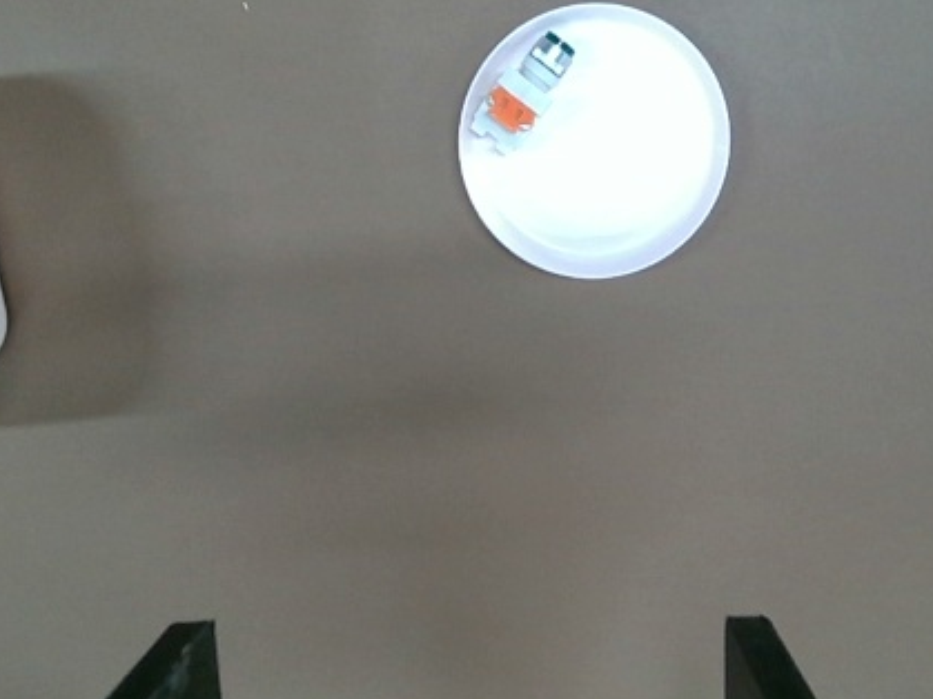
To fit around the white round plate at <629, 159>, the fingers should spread 18.5 cm.
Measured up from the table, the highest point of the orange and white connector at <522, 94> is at 3.0 cm.
